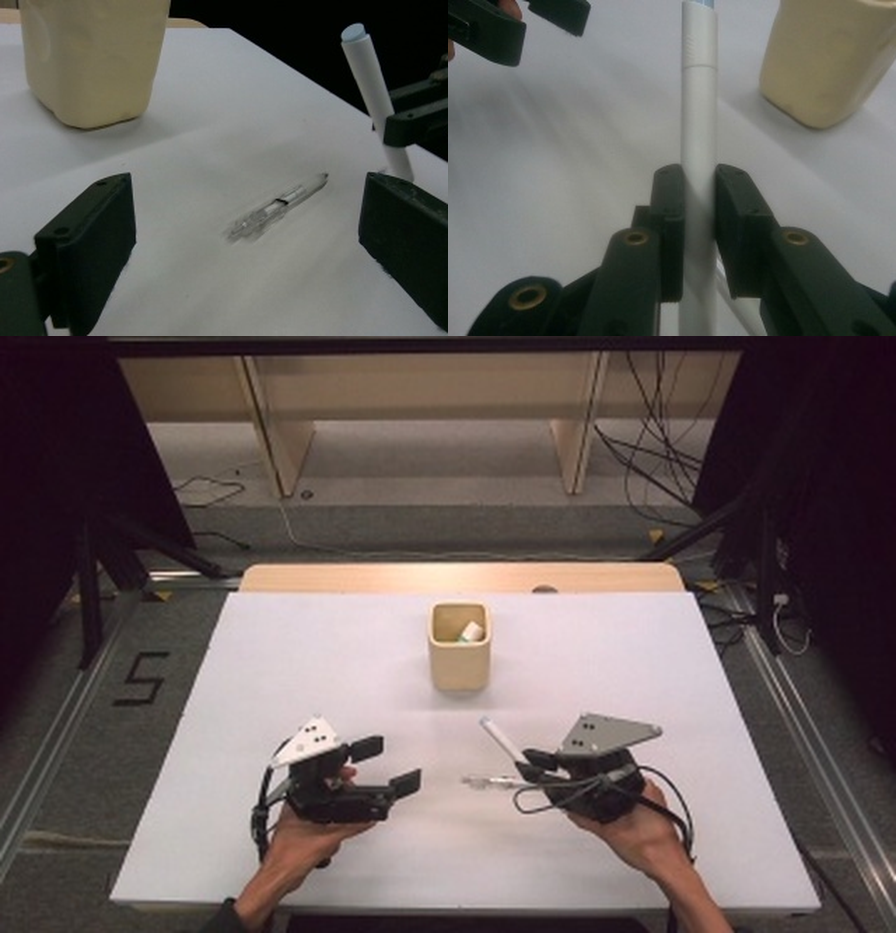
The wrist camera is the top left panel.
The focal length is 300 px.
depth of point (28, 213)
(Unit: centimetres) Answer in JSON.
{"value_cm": 18.2}

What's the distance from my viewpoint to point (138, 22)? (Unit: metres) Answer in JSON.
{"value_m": 0.211}

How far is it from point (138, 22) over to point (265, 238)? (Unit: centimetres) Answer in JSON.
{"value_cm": 18.0}

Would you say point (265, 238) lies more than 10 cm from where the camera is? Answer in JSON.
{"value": true}

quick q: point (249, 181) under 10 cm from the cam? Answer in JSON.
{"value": false}

